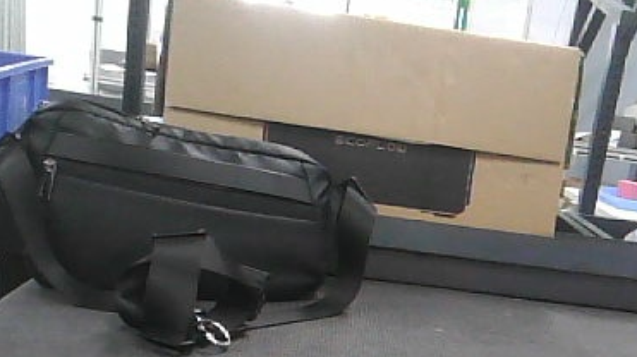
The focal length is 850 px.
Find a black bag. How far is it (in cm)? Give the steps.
Position in the image: (153, 222)
Endpoints: (2, 196), (360, 276)
Apparent size = √((360 - 2)² + (276 - 196)²) = 367 px
Actual size ≈ 32.3 cm
Depth = focal length × actual size / apparent size = 850 × 32.3 / 367 = 74.8 cm
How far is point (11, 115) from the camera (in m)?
1.52
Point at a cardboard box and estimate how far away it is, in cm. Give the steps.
Position in the image: (447, 121)
Endpoints: (166, 84), (568, 144)
Apparent size = √((568 - 166)² + (144 - 84)²) = 406 px
Actual size ≈ 44.1 cm
Depth = focal length × actual size / apparent size = 850 × 44.1 / 406 = 92.3 cm
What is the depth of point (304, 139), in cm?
92.0
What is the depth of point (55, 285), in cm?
74.9
